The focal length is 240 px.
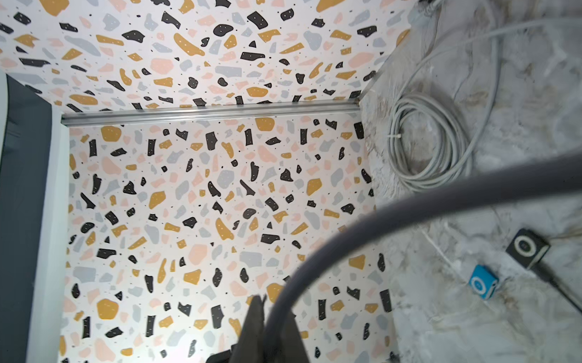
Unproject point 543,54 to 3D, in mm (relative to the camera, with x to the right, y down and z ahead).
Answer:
(290, -137, 298)

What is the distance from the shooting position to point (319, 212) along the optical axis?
0.774m

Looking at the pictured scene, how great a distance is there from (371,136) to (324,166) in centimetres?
16.9

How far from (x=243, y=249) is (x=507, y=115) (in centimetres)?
64.7

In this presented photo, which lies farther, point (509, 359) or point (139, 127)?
point (139, 127)

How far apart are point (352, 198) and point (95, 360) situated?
34.37 inches

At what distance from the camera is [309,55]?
0.584 meters

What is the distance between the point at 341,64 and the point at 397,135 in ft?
0.748

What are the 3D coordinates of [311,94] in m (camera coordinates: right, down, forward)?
(0.063, -0.259, 0.758)

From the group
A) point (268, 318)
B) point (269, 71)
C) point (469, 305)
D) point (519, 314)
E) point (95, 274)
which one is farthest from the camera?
point (95, 274)

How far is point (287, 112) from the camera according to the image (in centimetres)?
79.1

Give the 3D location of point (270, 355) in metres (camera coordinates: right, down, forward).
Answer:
(-0.006, 0.049, 0.073)

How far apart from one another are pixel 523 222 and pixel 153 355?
86.3 cm

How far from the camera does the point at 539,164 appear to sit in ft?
0.143

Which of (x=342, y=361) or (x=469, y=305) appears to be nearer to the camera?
(x=469, y=305)

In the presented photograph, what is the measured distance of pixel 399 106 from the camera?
0.528m

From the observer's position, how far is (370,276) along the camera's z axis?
75.9 cm

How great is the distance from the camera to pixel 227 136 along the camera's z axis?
0.770 meters

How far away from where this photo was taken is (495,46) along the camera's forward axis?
34.2 cm

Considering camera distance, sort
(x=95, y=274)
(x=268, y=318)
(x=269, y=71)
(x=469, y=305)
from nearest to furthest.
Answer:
1. (x=268, y=318)
2. (x=469, y=305)
3. (x=269, y=71)
4. (x=95, y=274)

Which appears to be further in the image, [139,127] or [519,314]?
[139,127]

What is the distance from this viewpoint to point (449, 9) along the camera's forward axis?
0.415 m

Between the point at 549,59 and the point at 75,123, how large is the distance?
3.438 feet
